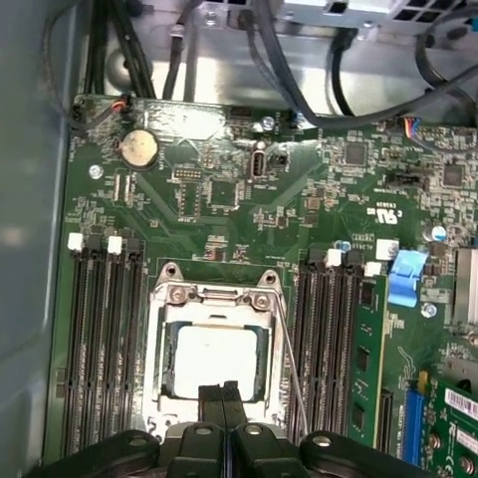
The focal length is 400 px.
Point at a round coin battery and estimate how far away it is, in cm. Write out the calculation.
Pixel: (140, 148)
Endpoints: (125, 135), (154, 164)
Size in pixels = sqrt((154 - 125)^2 + (164 - 135)^2) = 41 px
Physical size: about 2.3 cm
Depth = focal length * physical size / size in pixels = 400 * 2.3 / 41 = 22.4 cm
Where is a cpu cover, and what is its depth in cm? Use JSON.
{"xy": [219, 298], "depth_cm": 21.5}
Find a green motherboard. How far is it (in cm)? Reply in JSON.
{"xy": [209, 199], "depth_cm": 22.3}
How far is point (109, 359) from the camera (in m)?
0.216
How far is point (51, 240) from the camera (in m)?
0.212
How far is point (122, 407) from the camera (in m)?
0.217
